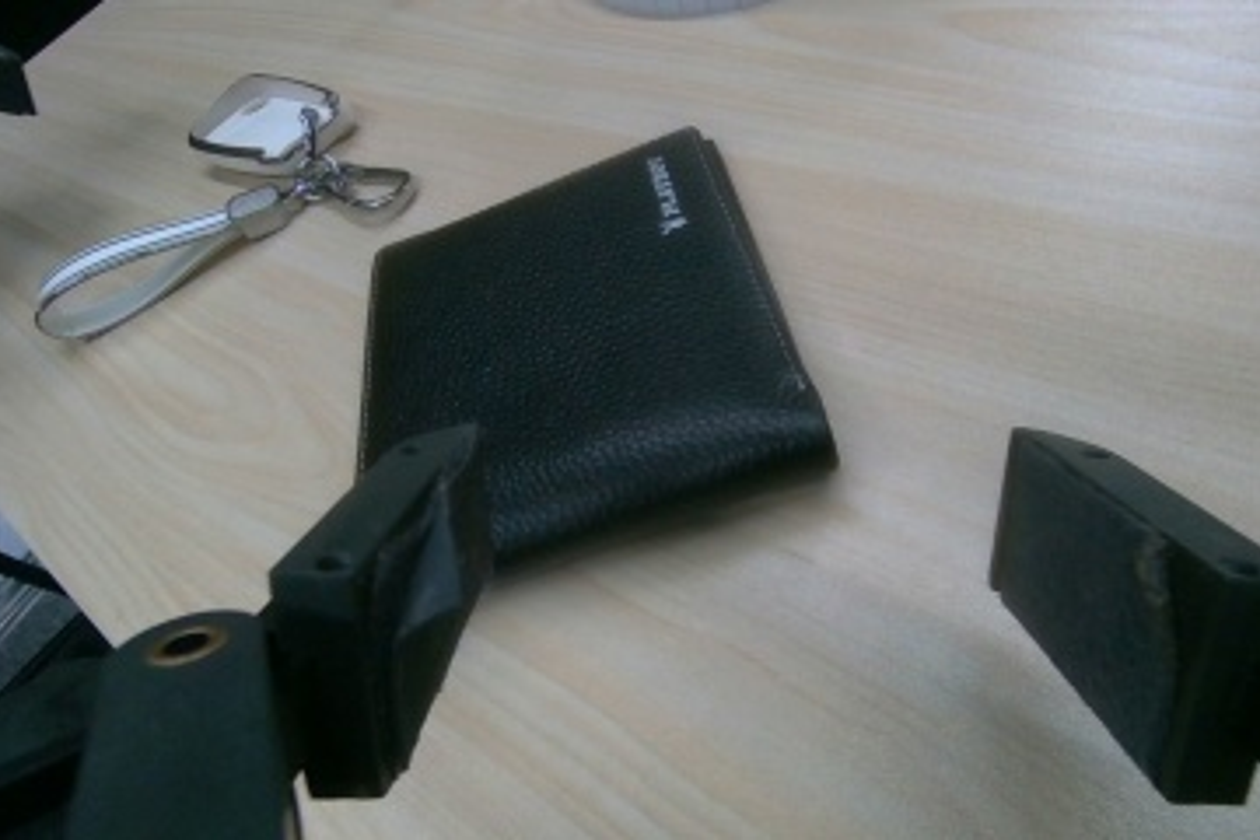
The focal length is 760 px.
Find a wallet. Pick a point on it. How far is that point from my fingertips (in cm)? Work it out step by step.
Where the fingertips would meet: at (731, 464), depth ≈ 11.2 cm
Wallet: at (575, 323), depth ≈ 17.0 cm
Forward = object depth − fingertip depth = 17.0 − 11.2 = 5.8 cm
Right of the fingertips ≈ -3.0 cm
Down from the fingertips ≈ -2.8 cm
Total distance = √(forward² + right² + down²) = √(5.8² + (-3.0)² + (-2.8)²) = 7.1 cm
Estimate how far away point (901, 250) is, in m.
0.175
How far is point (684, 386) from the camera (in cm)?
15.1
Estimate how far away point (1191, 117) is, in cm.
17.0
